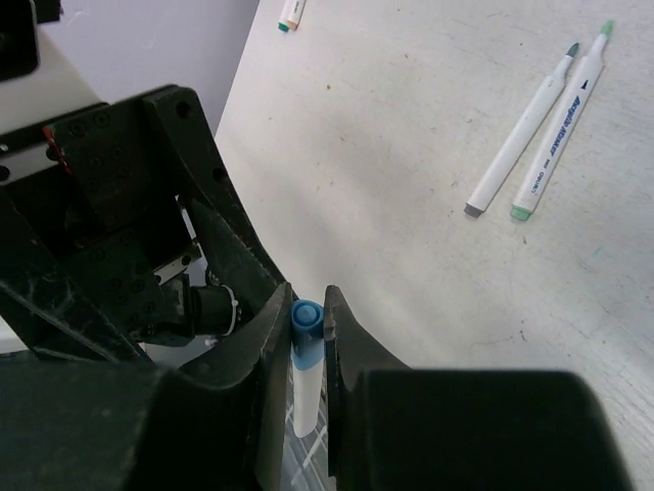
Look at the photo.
quick q: the spot at (523, 150) farther from cam than the spot at (612, 256)? (Y/N) -> Y
Estimate depth: the spot at (579, 190). Report lengths in millimetres. -> 221
Figure out whether the spot at (218, 237) or the spot at (502, 100) is nearer the camera. -> spot at (218, 237)
distance camera the spot at (217, 172)
Report lengths in millimetres. -> 187
Range to the spot at (137, 123)? Report lengths in millimetres. -> 174
What distance is there between the spot at (612, 256) and the spot at (137, 123)? Report lengths in millimetres. -> 241
